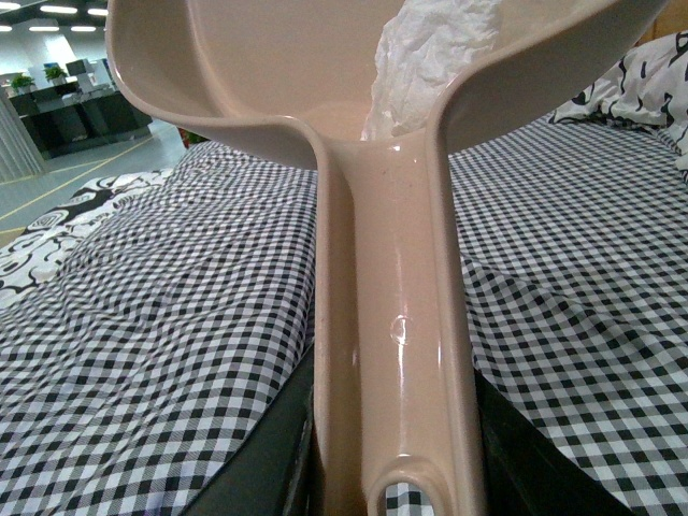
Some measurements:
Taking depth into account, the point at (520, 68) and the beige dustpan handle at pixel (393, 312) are 6.2 centimeters apart.
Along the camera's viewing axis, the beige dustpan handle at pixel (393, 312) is 9.3 centimeters out.
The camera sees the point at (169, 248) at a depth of 72.8 centimeters.
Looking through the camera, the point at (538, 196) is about 79.5 centimeters away.
